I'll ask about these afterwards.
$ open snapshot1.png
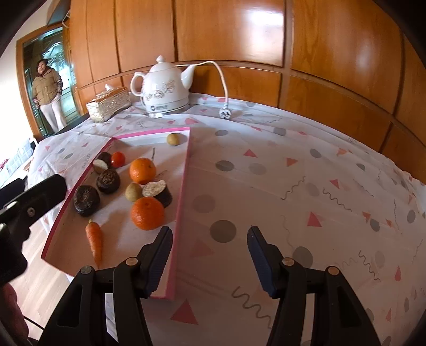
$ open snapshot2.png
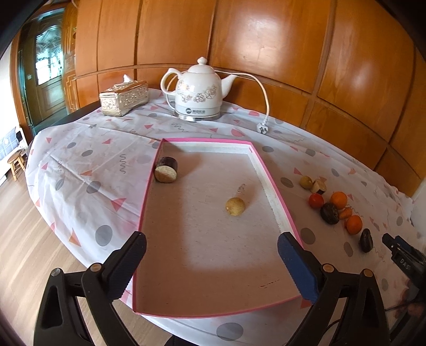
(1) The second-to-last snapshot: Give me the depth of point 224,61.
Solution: 40.1 cm
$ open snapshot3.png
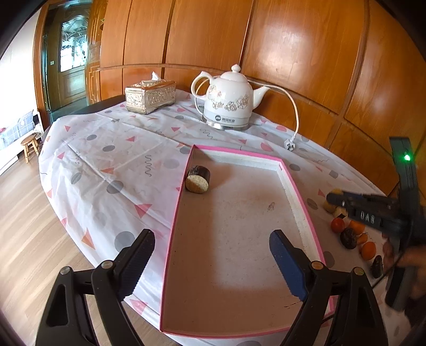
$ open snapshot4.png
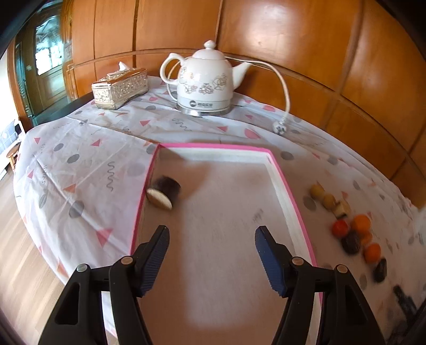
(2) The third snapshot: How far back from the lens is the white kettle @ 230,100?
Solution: 39.2 cm
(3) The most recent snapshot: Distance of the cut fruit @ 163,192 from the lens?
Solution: 17.4 cm
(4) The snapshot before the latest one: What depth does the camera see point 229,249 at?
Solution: 18.7 cm
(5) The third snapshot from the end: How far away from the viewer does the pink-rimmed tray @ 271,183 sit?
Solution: 24.4 cm
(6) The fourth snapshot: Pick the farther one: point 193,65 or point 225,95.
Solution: Point 225,95
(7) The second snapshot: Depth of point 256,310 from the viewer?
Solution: 11.5 cm
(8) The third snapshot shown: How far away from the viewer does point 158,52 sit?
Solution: 54.7 cm
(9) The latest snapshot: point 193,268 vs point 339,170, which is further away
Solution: Point 339,170
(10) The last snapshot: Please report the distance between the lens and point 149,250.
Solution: 7.6 cm
